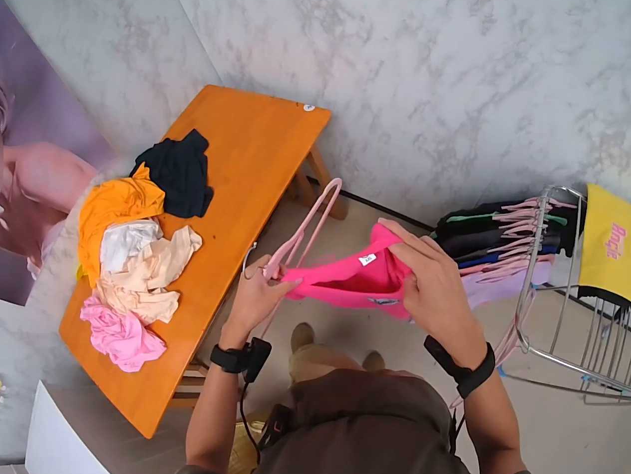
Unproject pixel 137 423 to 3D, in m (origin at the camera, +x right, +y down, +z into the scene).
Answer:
(-0.521, 0.548, 0.662)

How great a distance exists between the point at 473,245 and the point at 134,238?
3.095 ft

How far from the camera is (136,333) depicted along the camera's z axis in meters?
0.706

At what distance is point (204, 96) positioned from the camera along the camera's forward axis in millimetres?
1048

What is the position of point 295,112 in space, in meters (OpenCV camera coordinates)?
(-0.065, -0.408, 0.952)

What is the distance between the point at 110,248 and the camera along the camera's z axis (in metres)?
0.769

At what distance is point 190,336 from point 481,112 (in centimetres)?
100.4

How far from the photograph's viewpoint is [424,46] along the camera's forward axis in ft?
2.012

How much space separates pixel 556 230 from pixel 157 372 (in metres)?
1.241

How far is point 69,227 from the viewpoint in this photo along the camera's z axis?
2.548 ft

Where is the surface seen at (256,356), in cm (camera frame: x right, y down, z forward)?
(-9.1, 18.4, 44.4)

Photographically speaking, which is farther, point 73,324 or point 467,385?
point 73,324

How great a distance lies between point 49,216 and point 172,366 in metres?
0.604

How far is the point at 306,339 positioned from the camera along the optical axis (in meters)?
1.386

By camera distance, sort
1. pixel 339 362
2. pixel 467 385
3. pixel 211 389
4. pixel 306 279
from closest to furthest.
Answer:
1. pixel 467 385
2. pixel 211 389
3. pixel 306 279
4. pixel 339 362

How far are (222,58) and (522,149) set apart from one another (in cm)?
109.2

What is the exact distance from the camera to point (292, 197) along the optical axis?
1.451 metres

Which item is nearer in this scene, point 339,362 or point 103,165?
point 339,362

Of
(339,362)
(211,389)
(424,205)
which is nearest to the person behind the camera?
(211,389)

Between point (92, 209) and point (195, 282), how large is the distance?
0.448 metres

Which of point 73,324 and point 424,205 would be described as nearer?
point 73,324

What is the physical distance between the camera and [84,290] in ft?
2.776

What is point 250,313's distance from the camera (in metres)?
0.411
